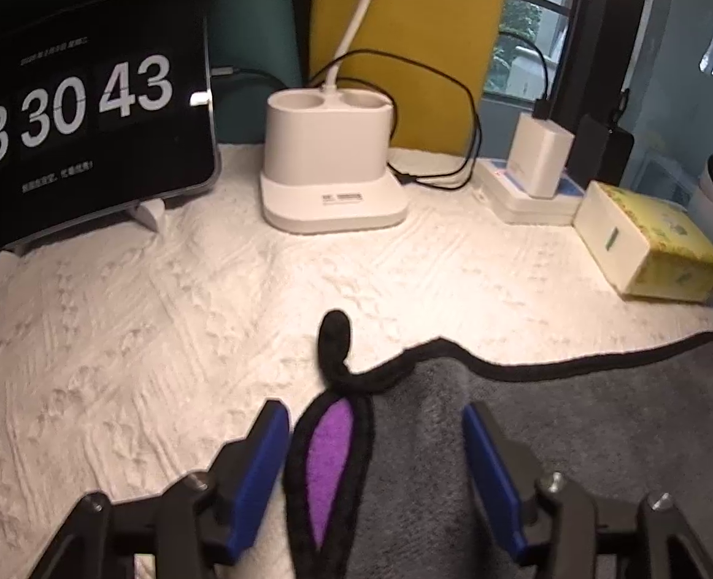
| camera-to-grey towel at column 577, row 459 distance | 0.127 m |
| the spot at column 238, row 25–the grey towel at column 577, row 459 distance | 0.345 m |
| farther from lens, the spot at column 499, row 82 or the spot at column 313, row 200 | the spot at column 499, row 82 |
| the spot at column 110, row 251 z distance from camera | 0.211 m |
